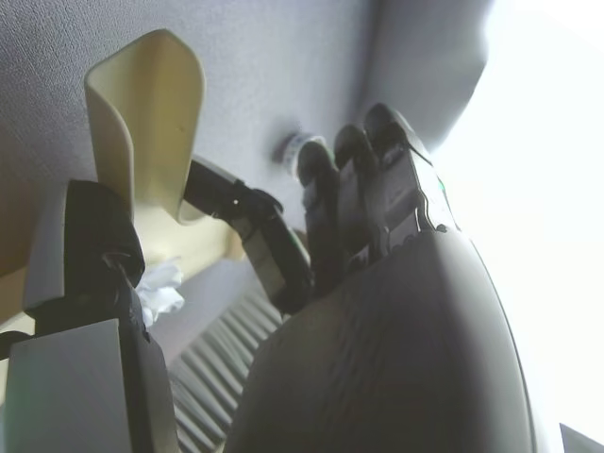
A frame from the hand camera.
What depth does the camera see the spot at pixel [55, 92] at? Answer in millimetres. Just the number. 111
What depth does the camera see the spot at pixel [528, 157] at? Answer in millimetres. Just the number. 300
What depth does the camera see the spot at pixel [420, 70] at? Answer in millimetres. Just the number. 268
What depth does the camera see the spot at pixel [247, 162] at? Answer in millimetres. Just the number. 231
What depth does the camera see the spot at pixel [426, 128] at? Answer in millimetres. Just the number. 300
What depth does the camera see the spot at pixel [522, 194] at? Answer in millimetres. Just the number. 335
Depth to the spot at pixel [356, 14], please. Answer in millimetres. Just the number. 236
